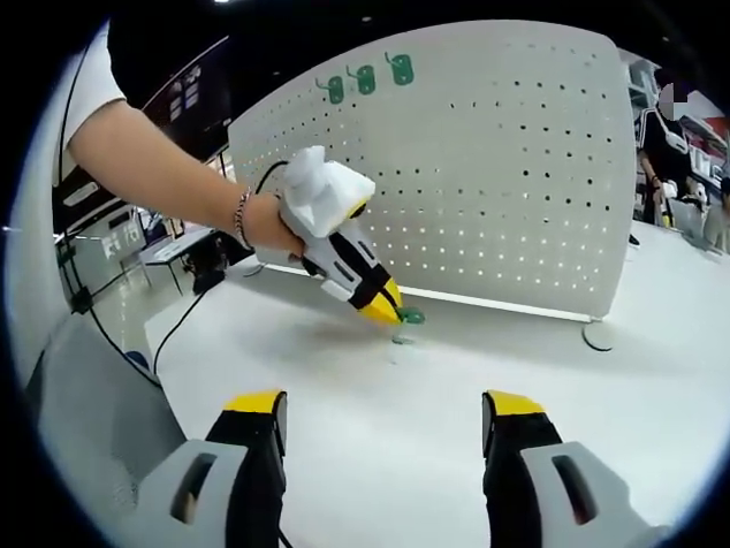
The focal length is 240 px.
**From where this photo was taken, how far away is point (473, 164)?
A. 39.3 cm
B. 23.3 cm**
B. 23.3 cm

**how much behind point (350, 435) is point (499, 355)
A. 4.7 cm
B. 9.2 cm**
A. 4.7 cm

**Depth estimate for point (547, 280), please.
A. 4.9 cm
B. 2.2 cm
C. 23.8 cm
D. 10.8 cm**
C. 23.8 cm

**I want to know how far point (439, 435) is from the camera.
A. 8.6 cm
B. 4.6 cm
C. 16.1 cm
D. 2.4 cm**
C. 16.1 cm

**is the camera less than 7.5 cm away from point (510, 119)
A. No
B. Yes**
A. No

